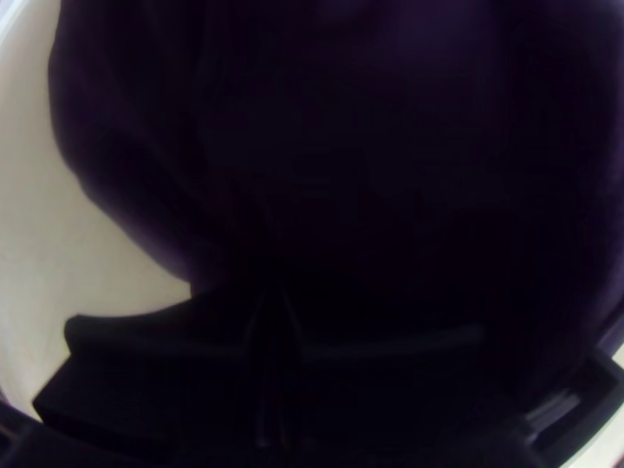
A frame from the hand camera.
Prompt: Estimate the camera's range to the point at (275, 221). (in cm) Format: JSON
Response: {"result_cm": 11.9}

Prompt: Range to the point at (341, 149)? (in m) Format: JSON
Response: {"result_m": 0.118}

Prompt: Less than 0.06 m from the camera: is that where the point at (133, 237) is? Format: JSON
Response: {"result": false}

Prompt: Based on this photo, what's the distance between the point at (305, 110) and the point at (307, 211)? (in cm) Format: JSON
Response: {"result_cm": 4.3}

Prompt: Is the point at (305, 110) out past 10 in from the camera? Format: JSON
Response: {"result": false}

